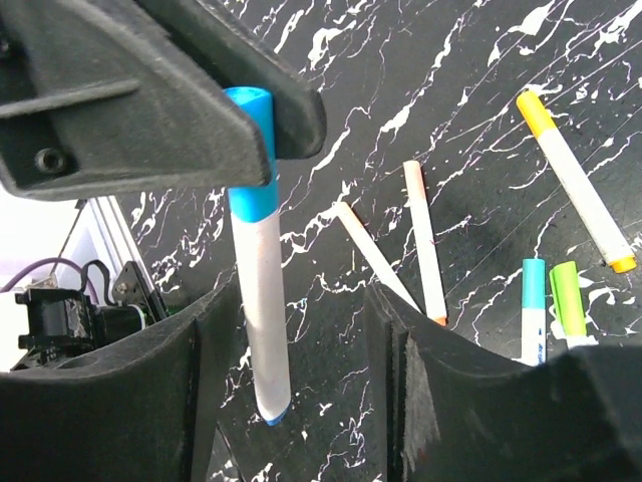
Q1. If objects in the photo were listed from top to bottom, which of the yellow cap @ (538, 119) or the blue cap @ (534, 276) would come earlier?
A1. the yellow cap

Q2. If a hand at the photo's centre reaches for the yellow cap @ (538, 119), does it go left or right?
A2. right

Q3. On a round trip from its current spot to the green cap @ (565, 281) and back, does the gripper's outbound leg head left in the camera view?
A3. no

